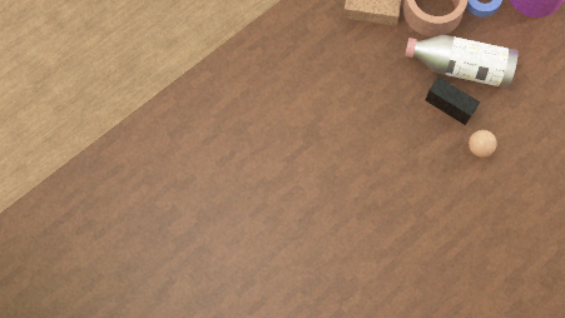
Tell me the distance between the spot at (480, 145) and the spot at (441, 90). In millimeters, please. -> approximately 105 mm
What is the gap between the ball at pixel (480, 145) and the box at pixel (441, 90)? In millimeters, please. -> approximately 22 mm
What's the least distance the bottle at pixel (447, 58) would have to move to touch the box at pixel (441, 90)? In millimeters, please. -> approximately 15 mm
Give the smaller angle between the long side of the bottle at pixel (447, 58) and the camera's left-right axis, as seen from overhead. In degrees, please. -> approximately 14 deg
